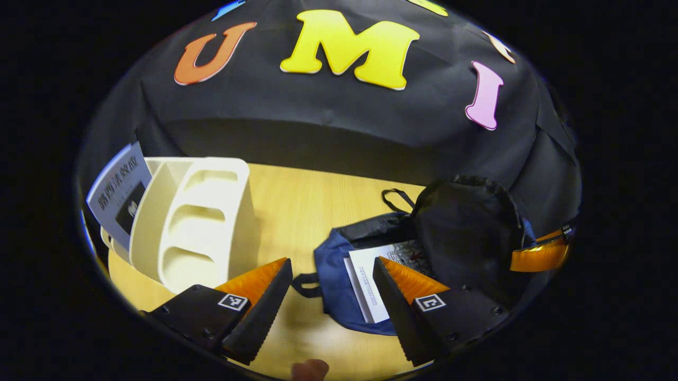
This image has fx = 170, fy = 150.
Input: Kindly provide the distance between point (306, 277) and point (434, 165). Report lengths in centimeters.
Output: Around 56.7 cm.
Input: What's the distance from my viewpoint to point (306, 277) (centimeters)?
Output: Around 27.1 cm.
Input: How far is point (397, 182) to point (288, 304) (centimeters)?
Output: Around 54.5 cm.
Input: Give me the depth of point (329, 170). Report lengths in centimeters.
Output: Around 55.5 cm.
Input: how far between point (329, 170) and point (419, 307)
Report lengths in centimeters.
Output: Around 52.2 cm.
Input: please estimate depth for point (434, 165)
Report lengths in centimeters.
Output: Around 54.1 cm.
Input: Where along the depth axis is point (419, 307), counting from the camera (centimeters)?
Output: Around 6.0 cm.
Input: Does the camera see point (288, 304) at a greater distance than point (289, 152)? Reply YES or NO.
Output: NO.
